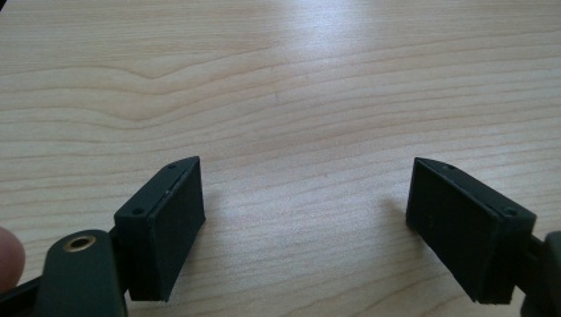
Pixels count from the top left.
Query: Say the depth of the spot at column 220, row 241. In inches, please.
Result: About 3.9 inches
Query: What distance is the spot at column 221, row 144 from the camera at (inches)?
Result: About 4.6 inches
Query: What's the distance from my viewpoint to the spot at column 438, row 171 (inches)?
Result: About 3.0 inches
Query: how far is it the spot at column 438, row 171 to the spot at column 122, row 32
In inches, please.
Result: About 6.4 inches
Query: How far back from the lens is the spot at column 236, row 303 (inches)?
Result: About 3.5 inches
